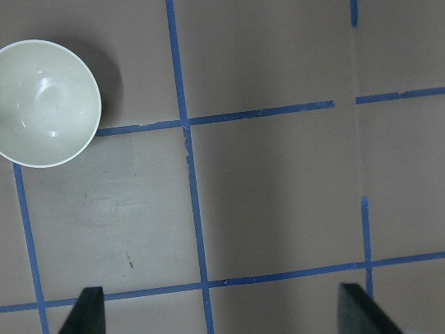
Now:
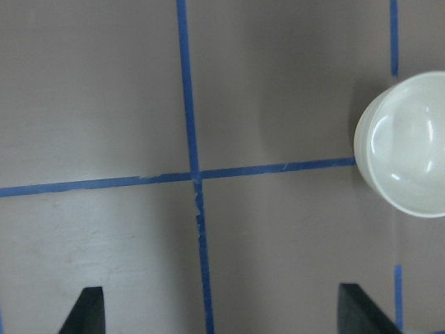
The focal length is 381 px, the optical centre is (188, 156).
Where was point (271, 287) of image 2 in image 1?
[252, 216]
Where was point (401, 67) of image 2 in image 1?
[359, 23]
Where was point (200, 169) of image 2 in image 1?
[188, 117]
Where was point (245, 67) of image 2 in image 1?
[221, 30]
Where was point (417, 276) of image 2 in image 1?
[383, 207]
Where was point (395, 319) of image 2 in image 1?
[364, 244]
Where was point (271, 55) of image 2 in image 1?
[243, 19]
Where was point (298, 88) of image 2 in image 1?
[268, 46]
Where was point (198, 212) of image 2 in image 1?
[188, 153]
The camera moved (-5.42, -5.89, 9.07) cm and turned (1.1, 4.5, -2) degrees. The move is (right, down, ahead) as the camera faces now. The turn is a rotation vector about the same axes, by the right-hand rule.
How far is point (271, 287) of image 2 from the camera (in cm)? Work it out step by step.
Match in image 1: (252, 216)
Lens distortion: small
With the camera's turn undone = (252, 216) rotated by (-1.1, -4.5, 2) degrees = (219, 225)
Shift in y = 225 - 287 = -62 px
Pixels from centre = 225 - 156 = 69 px
Depth = (focal length × move down - pixels from centre × move ahead) / shift = (381 × (-5.89) - 69 × 9.07) / (-62) = (-2244.09 - 625.83) / (-62) = -2869.92 / (-62) = 46.3 cm
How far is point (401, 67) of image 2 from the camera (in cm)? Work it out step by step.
Match in image 1: (359, 23)
Lens distortion: small
With the camera's turn undone = (359, 23) rotated by (-1.1, -4.5, 2) degrees = (327, 40)
Shift in x = 327 - 401 = -74 px
Pixels from centre = 327 - 188 = 139 px
Depth = (focal length × move right - pixels from centre × move ahead) / shift = (381 × (-5.42) - 139 × 9.07) / (-74) = (-2065.02 - 1260.73) / (-74) = -3325.75 / (-74) = 44.9 cm
